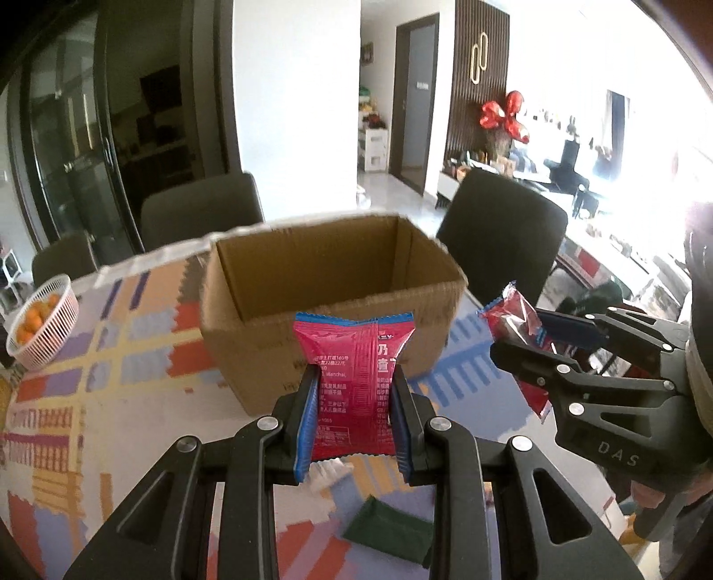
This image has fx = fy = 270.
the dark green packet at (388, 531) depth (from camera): 19 centimetres
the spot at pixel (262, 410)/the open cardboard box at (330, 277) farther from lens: The open cardboard box at (330, 277)
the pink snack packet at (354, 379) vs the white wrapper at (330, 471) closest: The pink snack packet
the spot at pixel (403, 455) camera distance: 7 centimetres
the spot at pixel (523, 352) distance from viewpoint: 13 centimetres
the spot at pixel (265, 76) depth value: 87 centimetres
